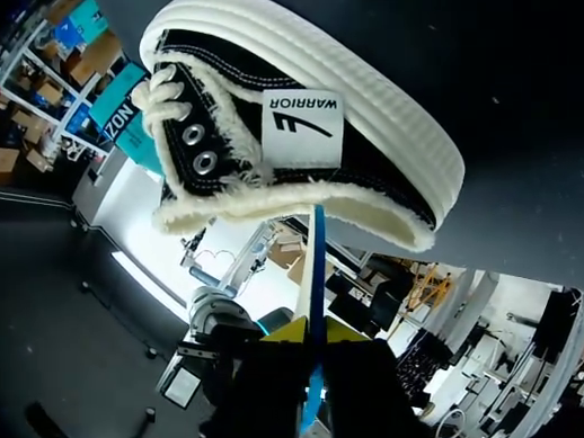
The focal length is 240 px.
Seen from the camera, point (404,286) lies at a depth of 229.4 cm.
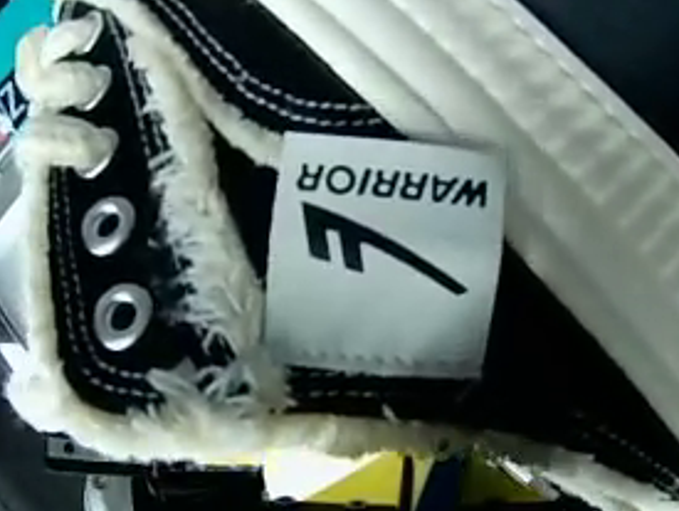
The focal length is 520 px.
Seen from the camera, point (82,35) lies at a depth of 10.6 cm.
